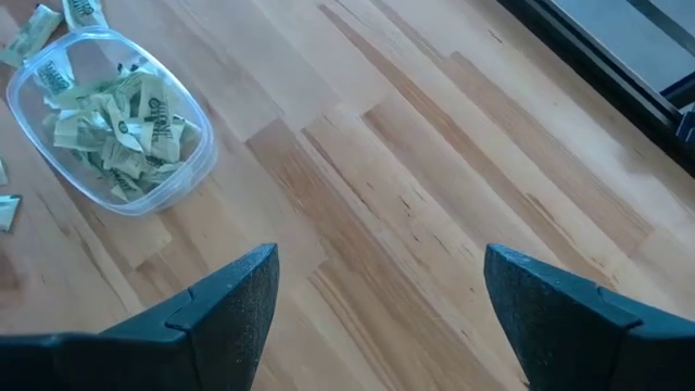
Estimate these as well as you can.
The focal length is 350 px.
From where the picture was taken, the point at <596, 250> is about 28.1 centimeters away.
From where the picture was taken, the point at <214, 266> is about 26.8 centimeters away.
From where the picture was taken, the point at <63, 253> is about 26.6 centimeters away.
From where the picture was taken, the point at <207, 316> is about 6.4 centimeters away.
From where the picture was taken, the point at <285, 225> is about 27.8 centimeters away.
